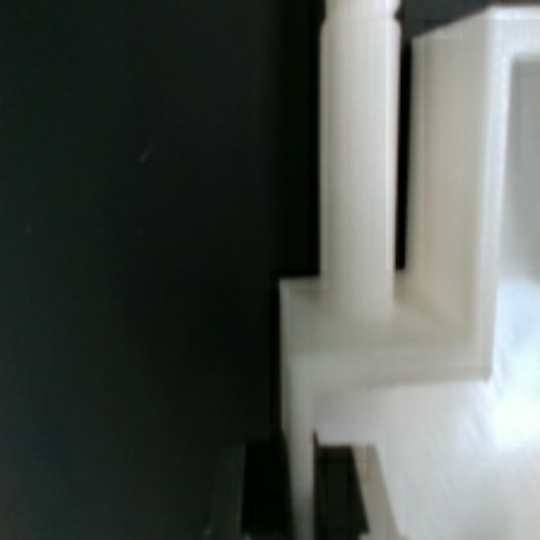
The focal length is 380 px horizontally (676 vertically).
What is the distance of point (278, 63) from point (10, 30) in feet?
0.192

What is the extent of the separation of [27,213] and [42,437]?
0.032 meters

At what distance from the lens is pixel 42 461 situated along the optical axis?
0.315ft

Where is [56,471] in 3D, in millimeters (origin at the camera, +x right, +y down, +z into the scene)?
(-55, 29, 97)

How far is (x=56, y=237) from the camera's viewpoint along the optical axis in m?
0.089

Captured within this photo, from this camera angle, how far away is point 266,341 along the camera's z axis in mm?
96

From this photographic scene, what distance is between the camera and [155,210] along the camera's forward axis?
0.090 meters

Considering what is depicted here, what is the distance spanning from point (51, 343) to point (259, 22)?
0.065 m

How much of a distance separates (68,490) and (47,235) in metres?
0.037

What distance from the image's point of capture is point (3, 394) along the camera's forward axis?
0.093 meters

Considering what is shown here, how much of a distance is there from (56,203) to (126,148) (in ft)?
0.058

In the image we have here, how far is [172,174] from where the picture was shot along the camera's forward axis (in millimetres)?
89

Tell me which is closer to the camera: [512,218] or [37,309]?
[37,309]

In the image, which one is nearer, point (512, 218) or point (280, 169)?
point (280, 169)

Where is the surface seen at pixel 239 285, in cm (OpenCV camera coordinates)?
(-0.8, 0.3, 9.4)

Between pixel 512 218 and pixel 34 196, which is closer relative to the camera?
pixel 34 196

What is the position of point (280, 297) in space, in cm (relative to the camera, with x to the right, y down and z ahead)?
(0.2, 0.5, 9.5)

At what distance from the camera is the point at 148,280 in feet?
0.301

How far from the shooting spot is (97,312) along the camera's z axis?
0.302 ft

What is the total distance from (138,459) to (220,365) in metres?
0.025

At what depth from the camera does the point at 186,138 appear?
0.088 metres
